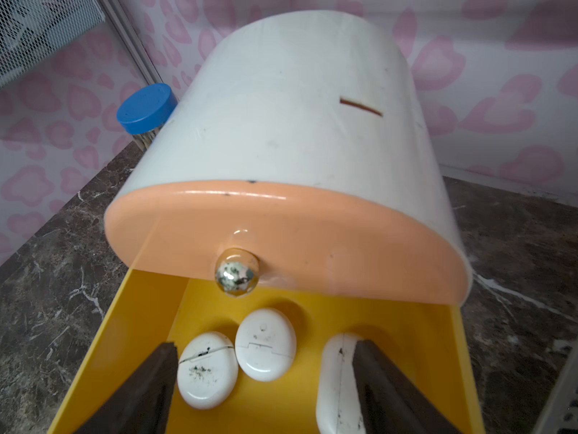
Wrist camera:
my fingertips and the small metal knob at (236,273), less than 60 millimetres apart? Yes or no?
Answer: Yes
